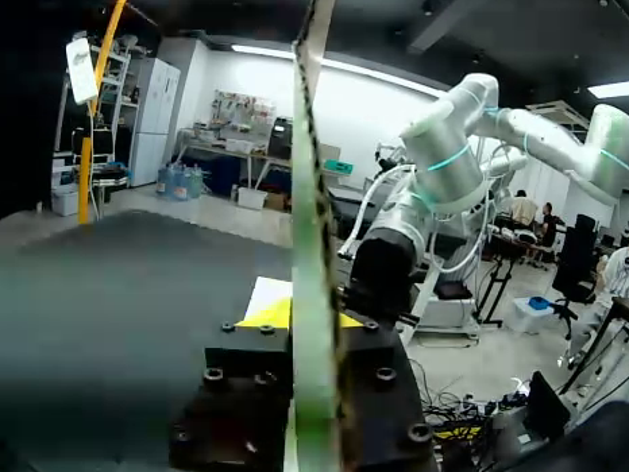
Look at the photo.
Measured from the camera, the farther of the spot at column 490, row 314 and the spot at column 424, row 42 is the spot at column 424, row 42.
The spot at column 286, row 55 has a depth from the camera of 420 cm.
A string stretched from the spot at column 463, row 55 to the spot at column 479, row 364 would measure 486 cm.
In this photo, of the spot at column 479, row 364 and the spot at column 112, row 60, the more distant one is the spot at column 112, row 60.
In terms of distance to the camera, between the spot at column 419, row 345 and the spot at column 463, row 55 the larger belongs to the spot at column 463, row 55.
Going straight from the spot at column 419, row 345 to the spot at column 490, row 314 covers 79 cm.
